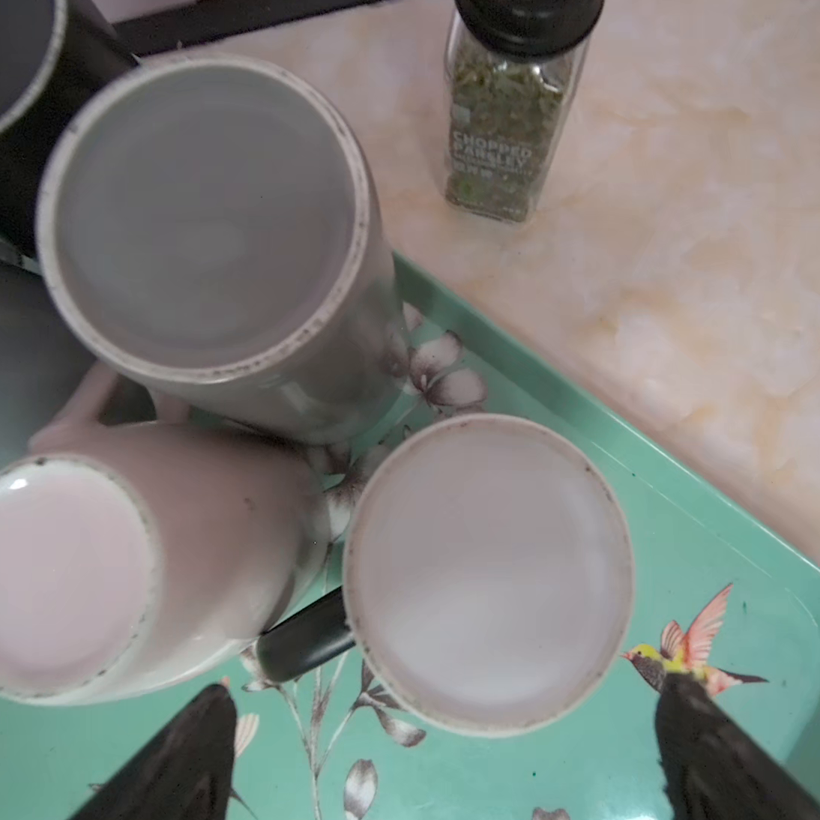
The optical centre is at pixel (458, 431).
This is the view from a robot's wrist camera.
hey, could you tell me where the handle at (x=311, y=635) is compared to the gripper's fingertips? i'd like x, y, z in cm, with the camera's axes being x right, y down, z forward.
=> (-3.8, 1.0, 5.4)
